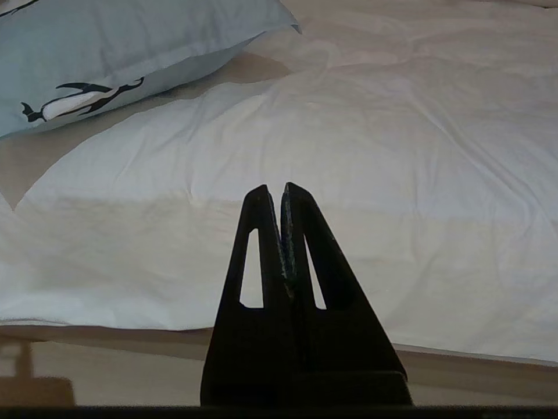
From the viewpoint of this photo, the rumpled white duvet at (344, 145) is 41.1 cm away.
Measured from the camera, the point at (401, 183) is 39.4 cm away.
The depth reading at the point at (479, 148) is 41.9 cm.
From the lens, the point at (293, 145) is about 40.9 cm away.
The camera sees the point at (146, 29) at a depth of 38.1 cm.
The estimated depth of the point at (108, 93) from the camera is 37.6 cm.
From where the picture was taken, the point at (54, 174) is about 39.2 cm away.
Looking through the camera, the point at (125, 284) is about 46.6 cm away.
